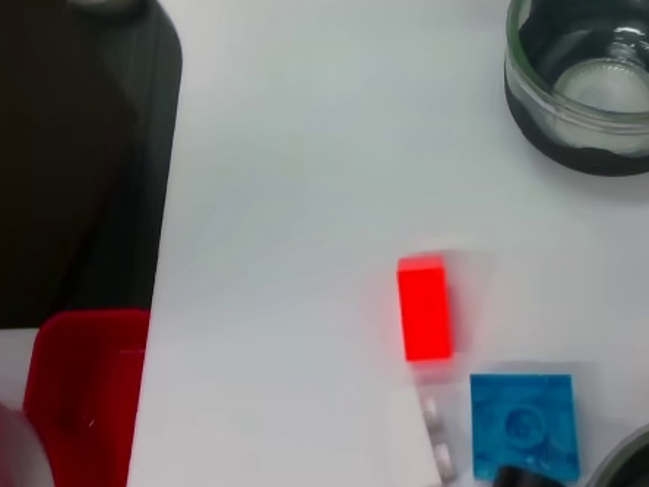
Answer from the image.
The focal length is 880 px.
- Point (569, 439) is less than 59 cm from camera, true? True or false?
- true
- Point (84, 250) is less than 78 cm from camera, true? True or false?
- false
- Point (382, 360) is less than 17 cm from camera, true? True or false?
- false
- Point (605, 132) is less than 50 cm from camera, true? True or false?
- true
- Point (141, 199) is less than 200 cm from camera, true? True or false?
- true
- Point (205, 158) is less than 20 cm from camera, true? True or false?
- false
